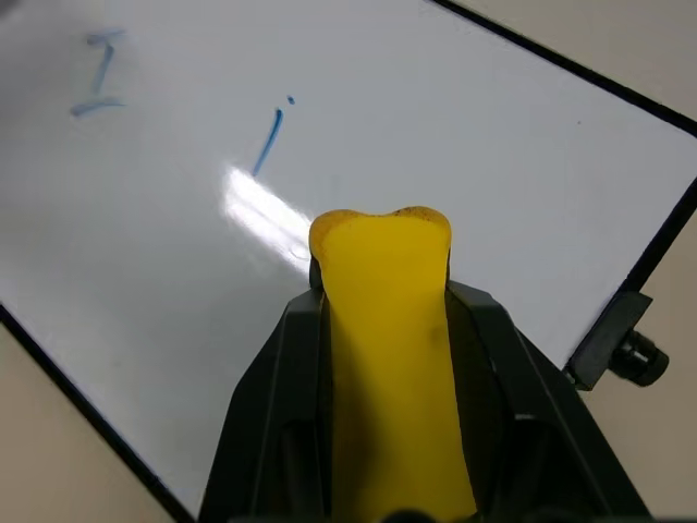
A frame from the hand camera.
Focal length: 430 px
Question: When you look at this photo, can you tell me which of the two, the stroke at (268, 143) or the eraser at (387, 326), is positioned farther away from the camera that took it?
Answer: stroke

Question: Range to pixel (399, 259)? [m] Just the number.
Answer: 0.098

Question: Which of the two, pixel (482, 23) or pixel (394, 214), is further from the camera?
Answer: pixel (482, 23)

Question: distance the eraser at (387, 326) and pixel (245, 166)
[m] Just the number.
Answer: 0.102

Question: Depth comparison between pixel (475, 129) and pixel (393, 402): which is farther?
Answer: pixel (475, 129)

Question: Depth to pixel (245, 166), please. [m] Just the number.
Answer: 0.166

